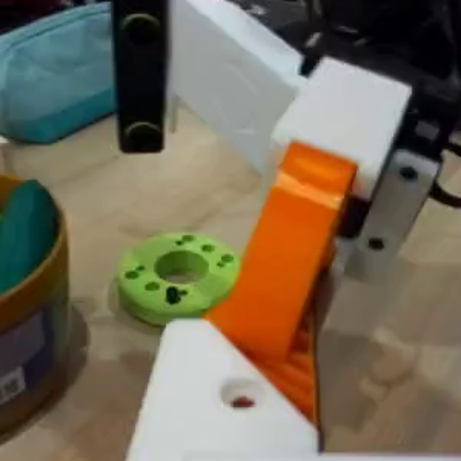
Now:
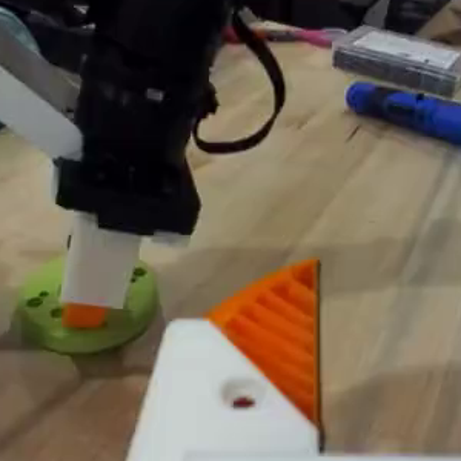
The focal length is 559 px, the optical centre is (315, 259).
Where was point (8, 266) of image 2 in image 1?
[110, 240]
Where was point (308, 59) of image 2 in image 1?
hidden
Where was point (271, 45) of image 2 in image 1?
hidden
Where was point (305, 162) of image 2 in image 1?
hidden
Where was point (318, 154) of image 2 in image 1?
hidden
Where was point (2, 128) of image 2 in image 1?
[111, 114]
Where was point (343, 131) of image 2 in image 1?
hidden
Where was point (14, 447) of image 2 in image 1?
[102, 404]
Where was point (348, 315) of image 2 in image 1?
[421, 325]
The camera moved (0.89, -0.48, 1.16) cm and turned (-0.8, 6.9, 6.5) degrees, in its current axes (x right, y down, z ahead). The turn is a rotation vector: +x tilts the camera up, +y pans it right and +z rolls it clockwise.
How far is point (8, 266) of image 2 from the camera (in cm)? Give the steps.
Same point in image 1: (110, 240)
Lens distortion: small
Corrected for the turn = (110, 240) rotated by (0.8, -6.9, -6.5) degrees = (28, 260)
Disparity in x = 28 − 8 = 20 px
Pixels from centre = 28 − 315 = -287 px
Depth = (focal length × move right − pixels from centre × move ahead) ÷ disparity = (559 × 0.89 − (-287) × 1.16) ÷ 20 = (497.51 − (-332.92)) ÷ 20 = 830.43 ÷ 20 = 41.5 cm
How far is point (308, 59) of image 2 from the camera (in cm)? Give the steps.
Same point in image 1: hidden, so can't triangulate
Depth by eye ≈ 84.9 cm
